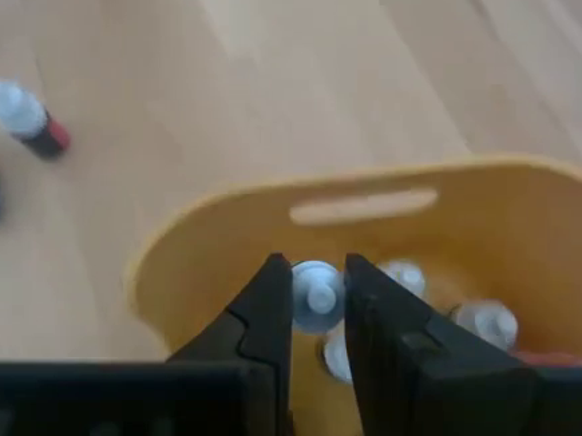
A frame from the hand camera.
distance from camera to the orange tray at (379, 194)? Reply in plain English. The orange tray at (379, 194) appears at a camera distance of 5.3 inches.
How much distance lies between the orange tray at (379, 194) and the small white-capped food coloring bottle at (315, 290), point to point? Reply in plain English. The small white-capped food coloring bottle at (315, 290) lies at a distance from the orange tray at (379, 194) of about 2.0 inches.
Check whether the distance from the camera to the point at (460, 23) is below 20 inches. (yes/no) yes
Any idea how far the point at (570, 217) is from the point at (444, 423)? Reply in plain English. The distance from the point at (570, 217) to the point at (444, 423) is 4.1 inches.
